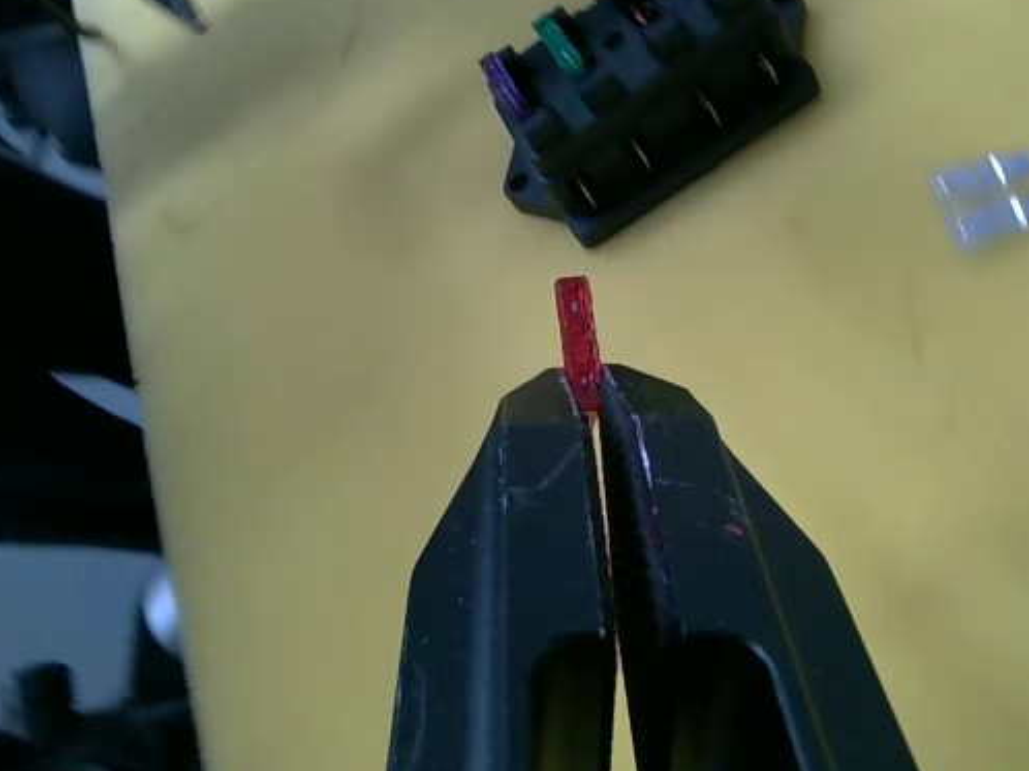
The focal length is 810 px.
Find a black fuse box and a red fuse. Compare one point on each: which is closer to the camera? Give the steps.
Black fuse box: pixel (641, 89), depth: about 17.7 cm
Red fuse: pixel (585, 373), depth: about 9.8 cm
Depths: 9.8 < 17.7
Answer: red fuse
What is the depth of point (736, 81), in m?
0.181
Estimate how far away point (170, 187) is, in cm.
31.3
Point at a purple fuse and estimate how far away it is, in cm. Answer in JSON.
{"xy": [503, 85], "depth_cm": 19.0}
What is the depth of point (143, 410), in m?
0.265
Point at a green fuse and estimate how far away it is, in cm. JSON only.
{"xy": [567, 54], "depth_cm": 18.2}
